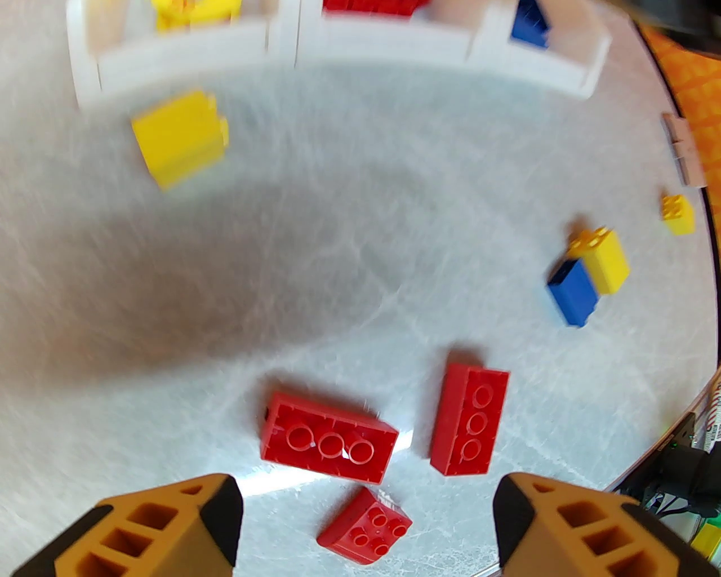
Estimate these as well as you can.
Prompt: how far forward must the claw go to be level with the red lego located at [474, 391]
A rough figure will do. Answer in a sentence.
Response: The approach depth from the fingertips to the red lego located at [474, 391] is about 9 centimeters.

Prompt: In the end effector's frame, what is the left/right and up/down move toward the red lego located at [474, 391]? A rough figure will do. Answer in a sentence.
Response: To center the red lego located at [474, 391] on the tool axis, the gripper moves 7 centimeters to the right and 5 centimeters down.

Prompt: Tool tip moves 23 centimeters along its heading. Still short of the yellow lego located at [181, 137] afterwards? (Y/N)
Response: N.

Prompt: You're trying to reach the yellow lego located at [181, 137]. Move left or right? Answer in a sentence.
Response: To reach the yellow lego located at [181, 137], the hand has to go left.

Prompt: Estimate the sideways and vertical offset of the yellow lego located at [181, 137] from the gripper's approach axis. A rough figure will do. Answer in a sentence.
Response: Aligning the claw with the yellow lego located at [181, 137] in the gripper's own frame takes 7 centimeters to the left and 8 centimeters up.

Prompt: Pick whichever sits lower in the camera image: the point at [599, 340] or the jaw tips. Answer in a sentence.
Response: The jaw tips are lower in the camera image.

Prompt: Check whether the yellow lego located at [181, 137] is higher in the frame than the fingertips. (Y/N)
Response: Y.

